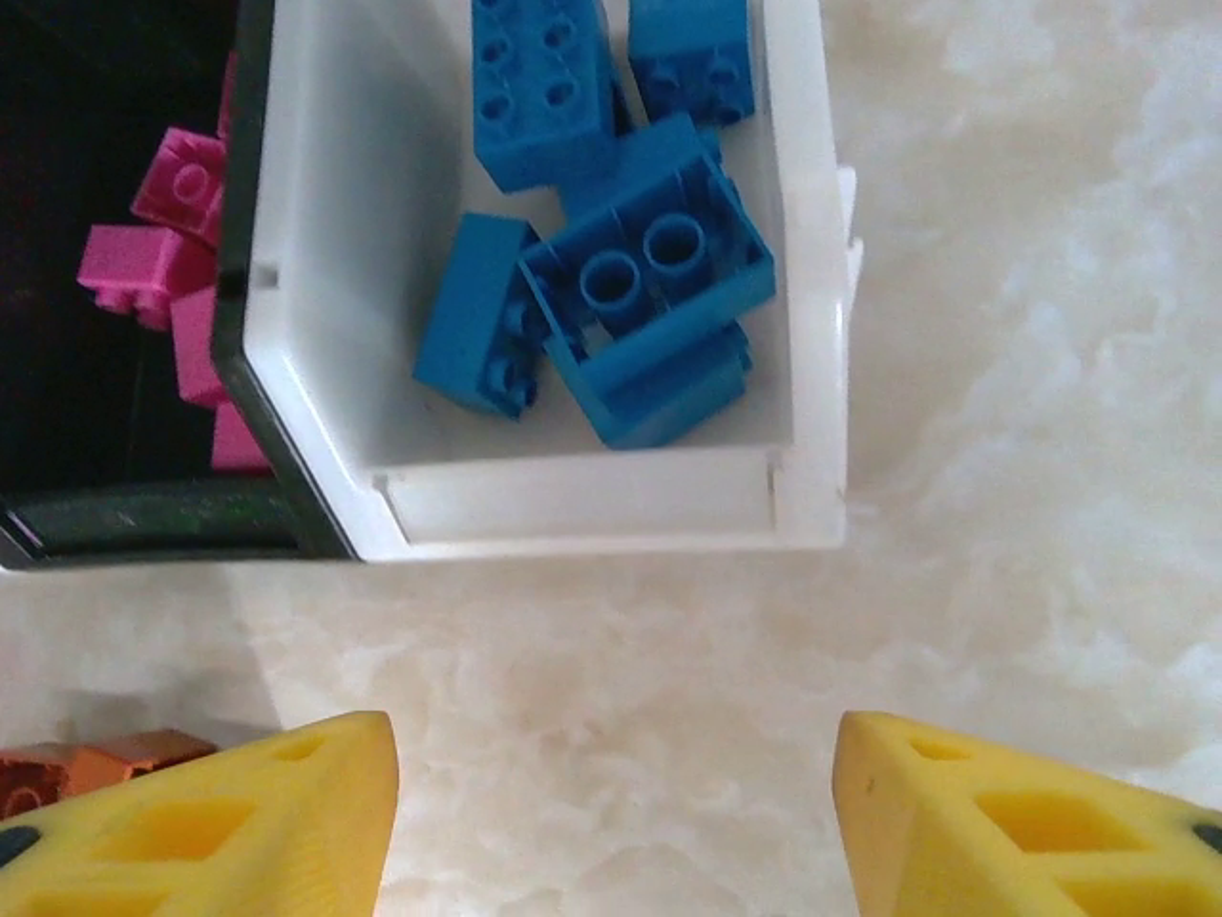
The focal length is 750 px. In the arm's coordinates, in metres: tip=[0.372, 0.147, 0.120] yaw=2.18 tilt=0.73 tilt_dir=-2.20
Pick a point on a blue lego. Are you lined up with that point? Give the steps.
Blue lego: pixel (541, 52)
Going straight down, the gripper lands at: (728, 693)
Offset right in the image ≈ -0.030 m
Offset up in the image ≈ 0.150 m
Image right, in the arm's axes = (cos(yaw), sin(yaw)) = (cos(2.18), sin(2.18)) = (-0.572, 0.820)
Image up, in the arm's axes = (-sin(yaw), cos(yaw)) = (-0.820, -0.572)
Move = offset right · image right + offset up · image up = -0.030 · (-0.572, 0.820) + 0.150 · (-0.820, -0.572) = (-0.106, -0.110) m
Target = tip + move = (0.372, 0.147) + (-0.106, -0.110) = (0.266, 0.037) m
Length of the move = √((-0.106)² + (-0.110)²) = 0.153 m
Lined up (within 0.02 m)? 0.153 ≥ 0.02, so no
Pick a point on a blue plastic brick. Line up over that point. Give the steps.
Blue plastic brick: pixel (482, 344)
Going straight down, the gripper lands at: (728, 693)
Offset right in the image ≈ -0.054 m
Offset up in the image ≈ 0.087 m
Image right, in the arm's axes = (cos(yaw), sin(yaw)) = (cos(2.18), sin(2.18)) = (-0.572, 0.820)
Image up, in the arm's axes = (-sin(yaw), cos(yaw)) = (-0.820, -0.572)
Move = offset right · image right + offset up · image up = -0.054 · (-0.572, 0.820) + 0.087 · (-0.820, -0.572) = (-0.040, -0.094) m
Target = tip + move = (0.372, 0.147) + (-0.040, -0.094) = (0.332, 0.053) m
Length of the move = √((-0.040)² + (-0.094)²) = 0.102 m
Lined up before moving (within 0.02 m)? 0.102 ≥ 0.02, so no
